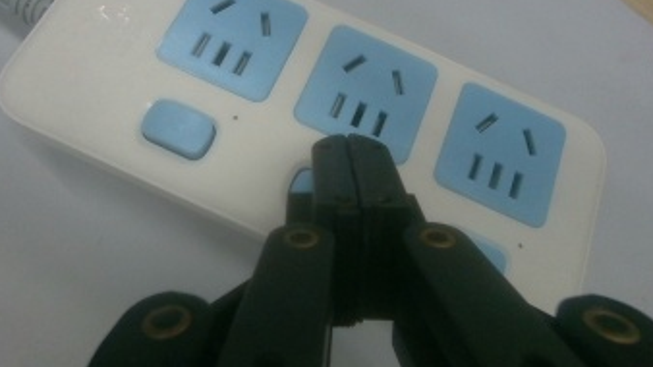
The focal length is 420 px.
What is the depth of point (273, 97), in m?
0.12
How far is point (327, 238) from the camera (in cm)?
7.1
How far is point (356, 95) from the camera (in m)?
0.12
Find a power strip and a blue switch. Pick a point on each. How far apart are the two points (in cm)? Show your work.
Power strip: pixel (184, 72), depth ≈ 11.6 cm
Blue switch: pixel (176, 126), depth ≈ 11.0 cm
Offset in the image plane ≈ 1.5 cm
Depth offset = 11.6 − 11.0 = 0.6 cm
Total distance = √(offset in the image plane² + depth offset²) = √(1.5² + 0.6²) = 1.6 cm
